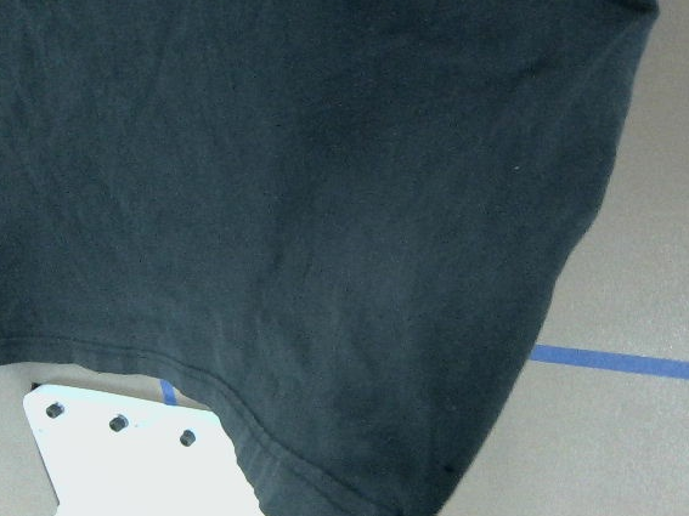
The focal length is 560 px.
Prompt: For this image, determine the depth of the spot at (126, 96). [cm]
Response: 31.6 cm

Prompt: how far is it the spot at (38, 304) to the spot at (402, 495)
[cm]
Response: 30.0 cm

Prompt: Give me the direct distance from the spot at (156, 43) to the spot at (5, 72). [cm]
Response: 11.4 cm

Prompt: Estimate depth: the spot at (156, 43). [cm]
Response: 29.6 cm

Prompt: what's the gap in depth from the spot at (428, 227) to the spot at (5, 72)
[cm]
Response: 6.9 cm

